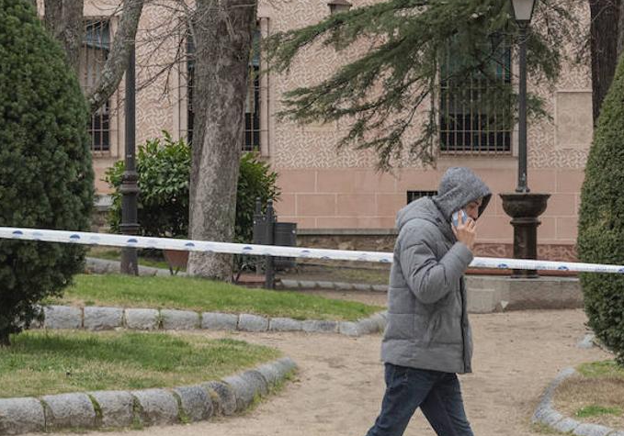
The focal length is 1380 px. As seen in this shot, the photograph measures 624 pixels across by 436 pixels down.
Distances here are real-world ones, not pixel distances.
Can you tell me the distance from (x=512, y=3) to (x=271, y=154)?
8.67 metres

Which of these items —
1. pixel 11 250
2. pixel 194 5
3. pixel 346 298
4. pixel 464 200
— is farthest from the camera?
pixel 194 5

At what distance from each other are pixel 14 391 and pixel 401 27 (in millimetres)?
13370

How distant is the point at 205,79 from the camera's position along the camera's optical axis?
20.9 m

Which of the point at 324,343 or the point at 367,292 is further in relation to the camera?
the point at 367,292

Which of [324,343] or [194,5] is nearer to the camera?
[324,343]

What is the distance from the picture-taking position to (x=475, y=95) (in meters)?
24.2

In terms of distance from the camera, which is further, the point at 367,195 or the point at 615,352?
the point at 367,195

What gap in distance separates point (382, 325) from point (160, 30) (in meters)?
12.1

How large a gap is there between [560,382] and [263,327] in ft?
14.9

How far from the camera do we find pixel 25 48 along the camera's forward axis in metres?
9.99

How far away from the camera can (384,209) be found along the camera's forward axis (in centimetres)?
2705

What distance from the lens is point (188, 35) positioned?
2024 cm

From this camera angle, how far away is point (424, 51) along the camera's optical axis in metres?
21.2

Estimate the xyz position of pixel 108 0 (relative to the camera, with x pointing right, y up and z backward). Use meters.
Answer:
(-3.96, 4.25, -26.96)

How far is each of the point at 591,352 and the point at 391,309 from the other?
8.18m

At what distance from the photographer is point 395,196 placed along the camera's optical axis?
27.1 meters

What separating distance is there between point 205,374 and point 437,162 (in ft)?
56.3

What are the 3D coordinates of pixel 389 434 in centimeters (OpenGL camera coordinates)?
(35, -99, -628)

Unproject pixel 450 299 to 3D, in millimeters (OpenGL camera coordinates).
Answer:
(629, -371, -6230)

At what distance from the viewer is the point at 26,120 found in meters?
9.79

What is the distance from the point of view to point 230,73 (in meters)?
18.5

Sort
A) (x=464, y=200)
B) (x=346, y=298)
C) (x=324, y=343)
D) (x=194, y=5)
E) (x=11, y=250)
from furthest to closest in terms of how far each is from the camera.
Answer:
(x=194, y=5) → (x=346, y=298) → (x=324, y=343) → (x=11, y=250) → (x=464, y=200)
